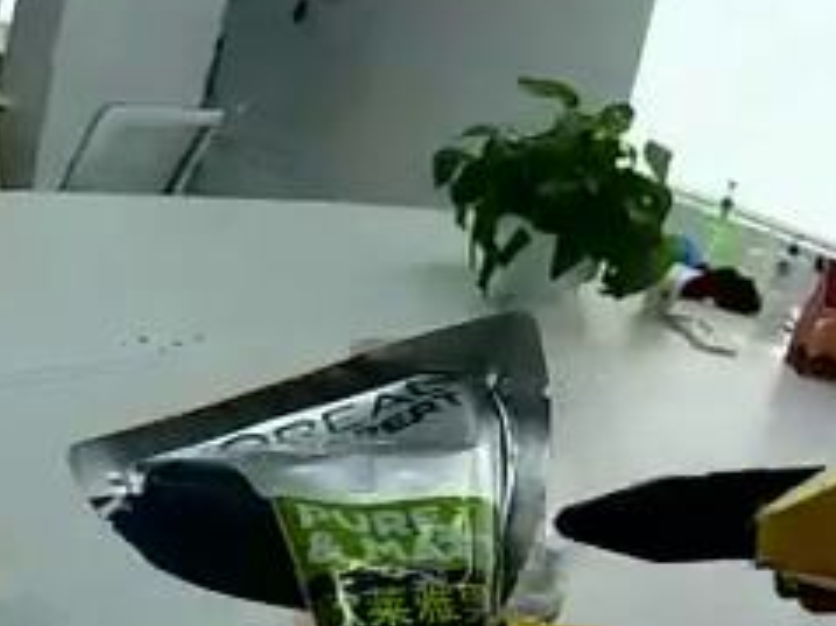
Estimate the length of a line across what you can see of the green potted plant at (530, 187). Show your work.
Real size ~ 35.9 cm
Opposite edges: (438, 187), (666, 187)
Size in pixels = 666 - 438 = 228 px
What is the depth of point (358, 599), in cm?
10.2
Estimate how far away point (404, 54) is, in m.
3.101
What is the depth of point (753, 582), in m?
0.491
